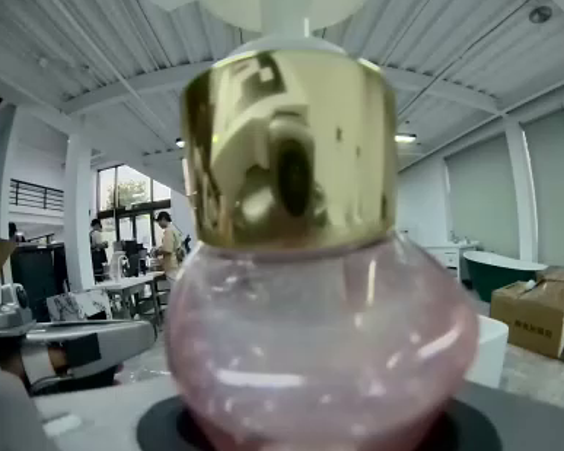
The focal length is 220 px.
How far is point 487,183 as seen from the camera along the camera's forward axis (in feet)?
8.98

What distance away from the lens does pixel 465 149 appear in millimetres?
3163

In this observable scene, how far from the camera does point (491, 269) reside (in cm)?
204.7

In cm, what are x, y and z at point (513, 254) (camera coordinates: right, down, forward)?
(348.7, 33.8, 223.7)

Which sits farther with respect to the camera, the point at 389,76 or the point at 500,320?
the point at 389,76

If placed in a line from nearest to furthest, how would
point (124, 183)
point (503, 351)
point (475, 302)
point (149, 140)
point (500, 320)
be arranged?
point (503, 351) → point (500, 320) → point (475, 302) → point (149, 140) → point (124, 183)

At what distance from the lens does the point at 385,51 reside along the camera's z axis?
1.83m

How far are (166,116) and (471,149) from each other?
4.91 meters

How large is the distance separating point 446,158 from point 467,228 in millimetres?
1507

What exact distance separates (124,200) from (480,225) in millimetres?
10609

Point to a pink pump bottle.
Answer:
(303, 318)

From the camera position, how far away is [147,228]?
7.80 meters

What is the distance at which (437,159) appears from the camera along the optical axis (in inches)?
151.92

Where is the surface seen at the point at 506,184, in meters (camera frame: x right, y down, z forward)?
(3.389, -0.759, 2.365)

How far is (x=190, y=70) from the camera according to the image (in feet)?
6.51

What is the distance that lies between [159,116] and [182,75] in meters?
1.03

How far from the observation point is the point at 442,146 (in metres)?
3.51

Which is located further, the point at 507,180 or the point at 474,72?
the point at 507,180
